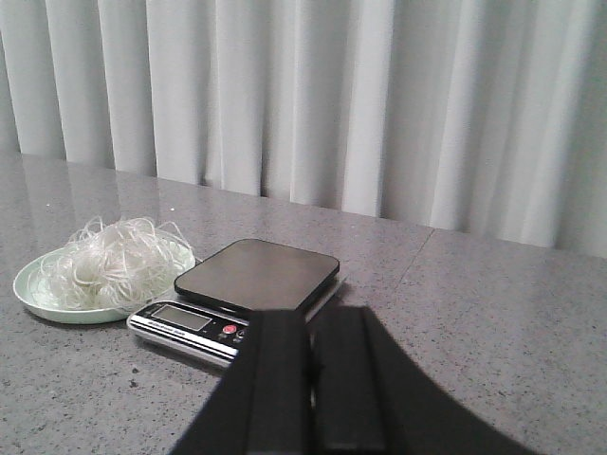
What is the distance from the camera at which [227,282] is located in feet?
1.558

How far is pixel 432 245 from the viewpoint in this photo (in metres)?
0.677

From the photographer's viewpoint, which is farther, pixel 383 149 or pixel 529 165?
pixel 383 149

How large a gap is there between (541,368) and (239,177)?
61.1 centimetres

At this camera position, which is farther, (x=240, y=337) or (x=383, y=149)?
(x=383, y=149)

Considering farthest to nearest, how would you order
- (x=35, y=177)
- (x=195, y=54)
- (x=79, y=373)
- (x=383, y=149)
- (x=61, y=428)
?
(x=35, y=177)
(x=195, y=54)
(x=383, y=149)
(x=79, y=373)
(x=61, y=428)

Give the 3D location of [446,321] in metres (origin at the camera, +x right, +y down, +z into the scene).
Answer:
(0.151, 0.110, 0.488)

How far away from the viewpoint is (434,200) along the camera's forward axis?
2.440 feet

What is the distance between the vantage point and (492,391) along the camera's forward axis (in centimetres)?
38.9

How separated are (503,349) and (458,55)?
1.351ft

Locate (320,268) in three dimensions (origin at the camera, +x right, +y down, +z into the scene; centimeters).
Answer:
(2.1, 5.7, 51.0)

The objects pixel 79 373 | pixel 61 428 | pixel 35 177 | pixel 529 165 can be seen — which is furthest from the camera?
pixel 35 177

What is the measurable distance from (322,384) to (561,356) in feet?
1.418

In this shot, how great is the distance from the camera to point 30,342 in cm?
43.0

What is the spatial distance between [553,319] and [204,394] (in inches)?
14.47

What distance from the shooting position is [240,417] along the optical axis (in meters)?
0.076

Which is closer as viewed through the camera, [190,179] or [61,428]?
[61,428]

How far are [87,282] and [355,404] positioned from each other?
42.3 centimetres

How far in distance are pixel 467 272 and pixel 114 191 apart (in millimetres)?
633

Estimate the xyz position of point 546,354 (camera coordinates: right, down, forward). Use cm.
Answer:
(23.1, 12.9, 44.1)

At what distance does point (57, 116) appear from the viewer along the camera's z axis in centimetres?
108.8

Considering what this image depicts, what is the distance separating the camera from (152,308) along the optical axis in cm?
44.9

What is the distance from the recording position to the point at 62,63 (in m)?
1.003
